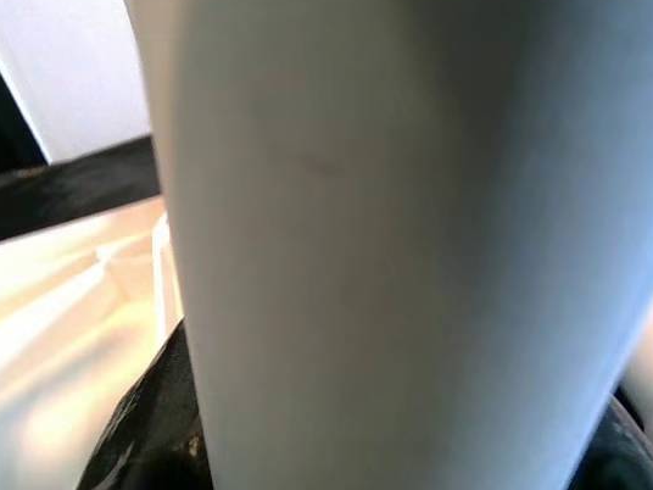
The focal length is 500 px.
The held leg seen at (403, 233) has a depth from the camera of 5 cm.
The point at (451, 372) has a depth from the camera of 5 cm.
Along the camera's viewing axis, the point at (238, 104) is 5 cm out.
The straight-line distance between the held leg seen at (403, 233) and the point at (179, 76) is 3 cm.
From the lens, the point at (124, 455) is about 6 cm away.
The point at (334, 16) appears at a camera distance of 4 cm.
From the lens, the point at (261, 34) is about 4 cm away.
